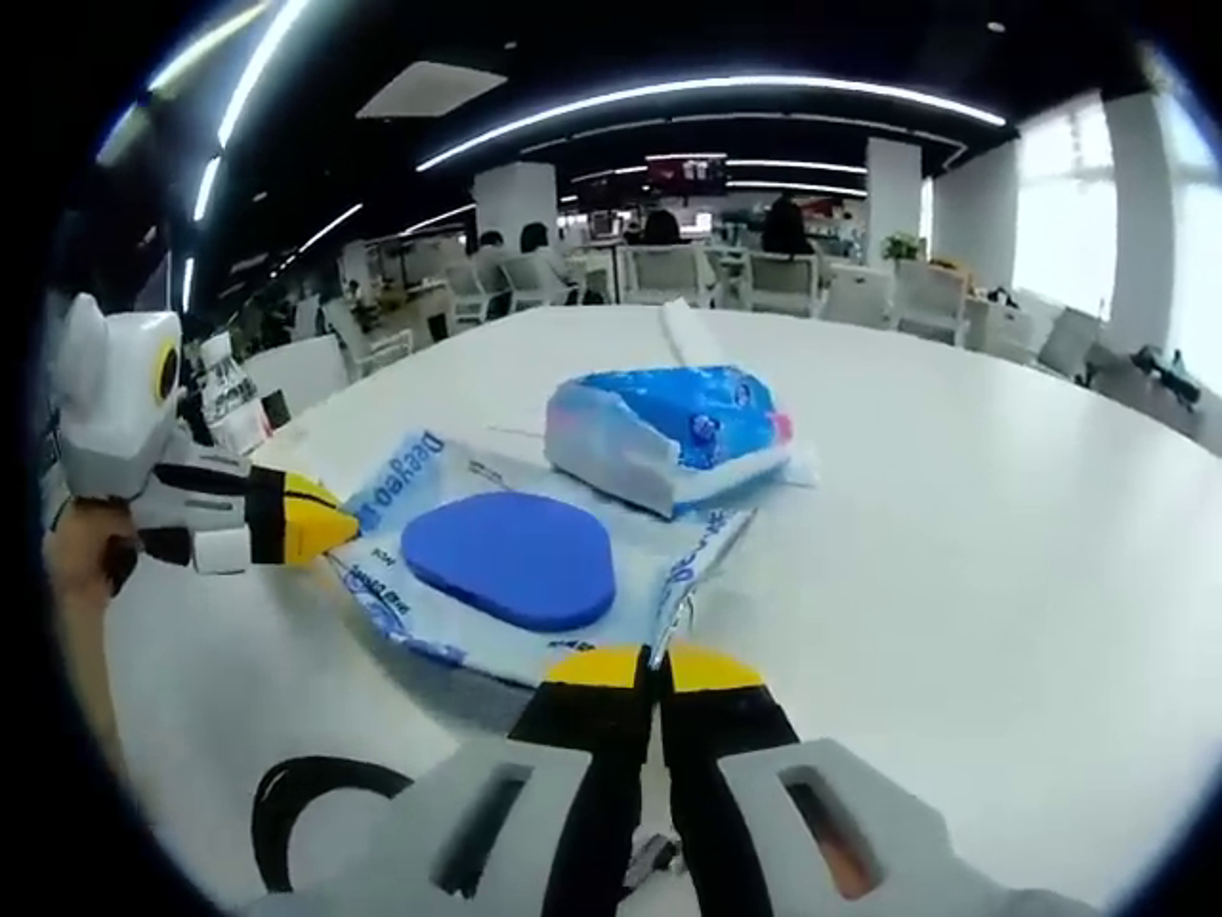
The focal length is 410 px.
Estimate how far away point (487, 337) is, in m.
0.758
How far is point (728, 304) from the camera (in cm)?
277.5
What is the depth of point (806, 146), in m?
3.707
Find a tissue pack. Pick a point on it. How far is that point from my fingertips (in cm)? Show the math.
Where the fingertips would meet: pixel (679, 634), depth ≈ 12.8 cm
Tissue pack: pixel (673, 438), depth ≈ 21.5 cm
Ahead = object depth - fingertip depth = 21.5 - 12.8 = 8.7 cm
Right of the fingertips ≈ 0.3 cm
Down from the fingertips ≈ -7.2 cm
Straight-line distance = √(ahead² + right² + down²) = √(8.7² + 0.3² + (-7.2)²) = 11.3 cm
